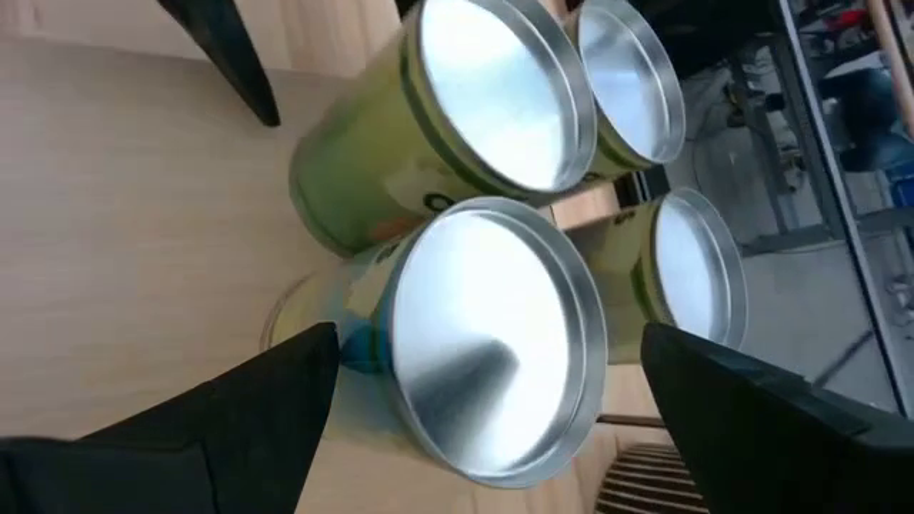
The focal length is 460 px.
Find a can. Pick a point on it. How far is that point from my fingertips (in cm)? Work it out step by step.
Where the fingertips would meet: pixel (499, 339), depth: about 10.9 cm
Can: pixel (461, 122), depth: about 11.5 cm
Ahead = object depth - fingertip depth = 11.5 - 10.9 = 0.6 cm
Right of the fingertips: about -0.9 cm
Down from the fingertips: about -5.3 cm
Distance = sqrt(ahead^2 + right^2 + down^2) = sqrt(0.6^2 + (-0.9)^2 + (-5.3)^2) = 5.4 cm
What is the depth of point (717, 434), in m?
0.081
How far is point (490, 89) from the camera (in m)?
0.125
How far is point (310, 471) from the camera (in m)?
0.169
